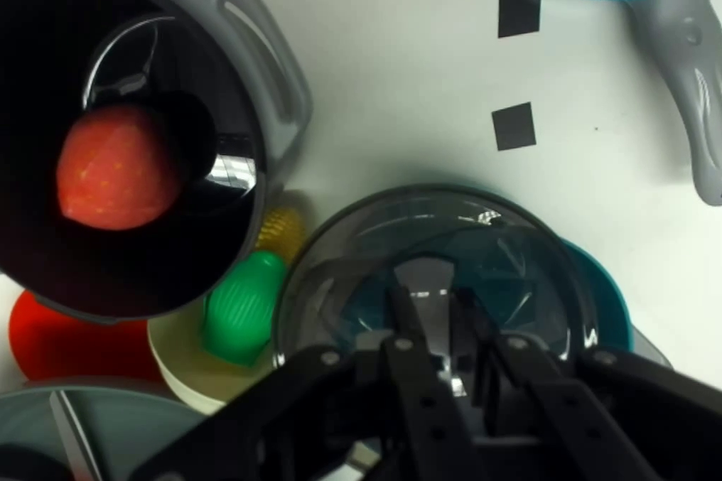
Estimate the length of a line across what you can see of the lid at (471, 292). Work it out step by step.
Physical size: about 10.3 cm
Edges: (295, 262), (594, 313)
Size in pixels = sqrt((594 - 295)^2 + (313 - 262)^2) = 303 px
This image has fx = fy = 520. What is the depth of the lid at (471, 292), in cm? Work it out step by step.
Depth = focal length * physical size / size in pixels = 520 * 10.3 / 303 = 17.7 cm
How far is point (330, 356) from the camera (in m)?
0.12
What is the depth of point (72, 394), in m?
0.27
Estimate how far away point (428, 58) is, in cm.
23.4
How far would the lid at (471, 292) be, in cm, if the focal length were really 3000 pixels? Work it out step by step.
Depth = focal length * physical size / size in pixels = 3000 * 10.3 / 303 = 102.0 cm
